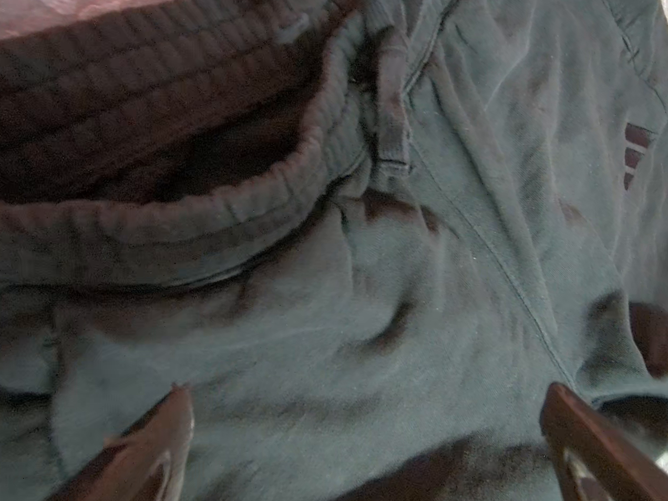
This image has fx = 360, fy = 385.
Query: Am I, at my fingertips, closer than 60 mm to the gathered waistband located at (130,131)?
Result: No.
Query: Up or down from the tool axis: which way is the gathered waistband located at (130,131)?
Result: Up.
